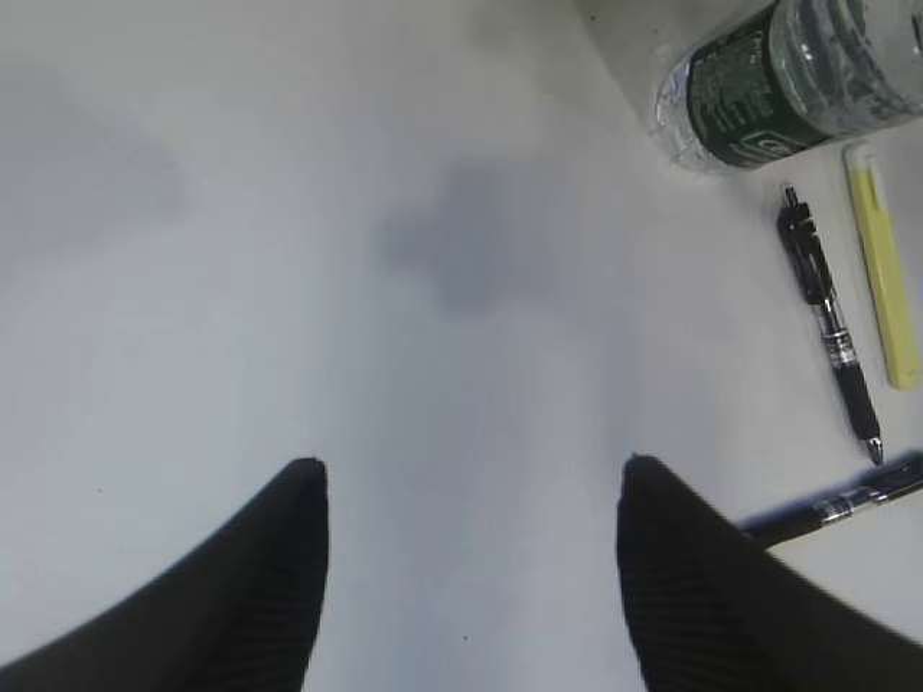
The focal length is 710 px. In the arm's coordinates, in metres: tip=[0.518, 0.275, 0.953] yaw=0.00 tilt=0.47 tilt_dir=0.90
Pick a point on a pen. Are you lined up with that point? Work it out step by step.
Pen: pixel (796, 227)
Where the gripper would land: (340, 397)
Offset right in the image ≈ 0.215 m
Offset up in the image ≈ 0.077 m
Image right, in the arm's axes = (cos(yaw), sin(yaw)) = (cos(0.00), sin(0.00)) = (1.000, 0.000)
Image up, in the arm's axes = (-sin(yaw), cos(yaw)) = (0.000, 1.000)
Move = offset right × image right + offset up × image up = 0.215 × (1.000, 0.000) + 0.077 × (0.000, 1.000) = (0.215, 0.077) m
Goal = tip + move = (0.518, 0.275) + (0.215, 0.077) = (0.733, 0.352) m
Distance to move = √(0.215² + 0.077²) = 0.228 m
Lined up (within 0.02 m)? 0.228 ≥ 0.02, so no
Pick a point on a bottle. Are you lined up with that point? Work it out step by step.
Bottle: pixel (812, 72)
Where the gripper would land: (340, 397)
Offset right in the image ≈ 0.144 m
Offset up in the image ≈ 0.115 m
Image right, in the arm's axes = (cos(yaw), sin(yaw)) = (cos(0.00), sin(0.00)) = (1.000, 0.000)
Image up, in the arm's axes = (-sin(yaw), cos(yaw)) = (0.000, 1.000)
Move = offset right × image right + offset up × image up = 0.144 × (1.000, 0.000) + 0.115 × (0.000, 1.000) = (0.144, 0.115) m
Goal = tip + move = (0.518, 0.275) + (0.144, 0.115) = (0.662, 0.390) m
Distance to move = √(0.144² + 0.115²) = 0.184 m
Lined up (within 0.02 m)? 0.184 ≥ 0.02, so no
